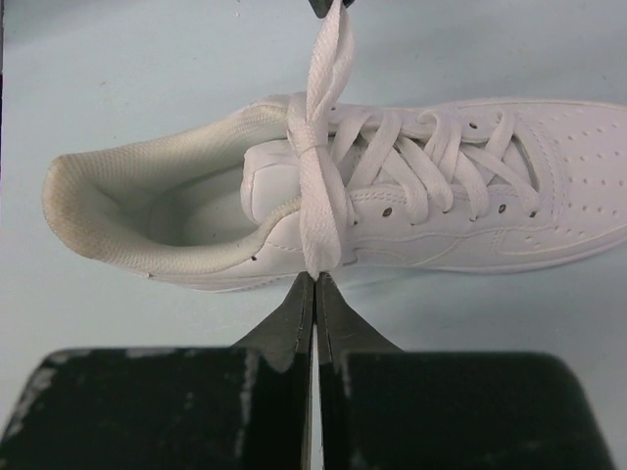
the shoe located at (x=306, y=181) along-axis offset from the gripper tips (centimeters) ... 1.4
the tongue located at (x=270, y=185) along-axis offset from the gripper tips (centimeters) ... 2.4
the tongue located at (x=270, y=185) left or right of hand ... left
